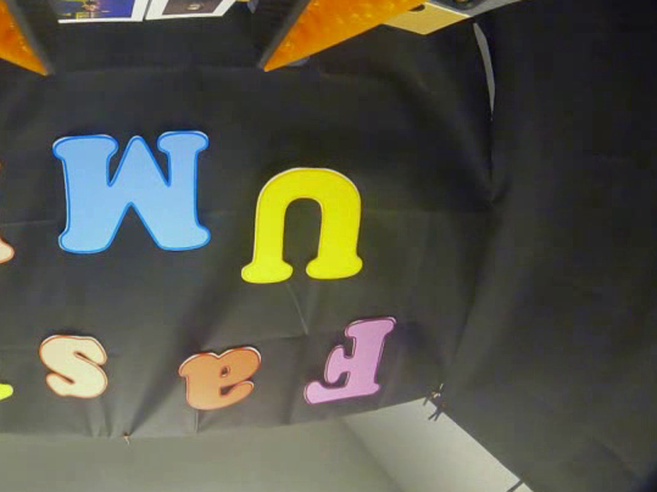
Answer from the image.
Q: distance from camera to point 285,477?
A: 231 cm
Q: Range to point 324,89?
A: 93 cm
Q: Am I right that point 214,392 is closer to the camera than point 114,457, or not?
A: Yes
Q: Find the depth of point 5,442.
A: 162 cm
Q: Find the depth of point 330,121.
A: 96 cm
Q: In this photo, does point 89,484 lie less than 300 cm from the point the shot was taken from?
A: Yes
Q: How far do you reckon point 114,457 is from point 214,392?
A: 163 cm
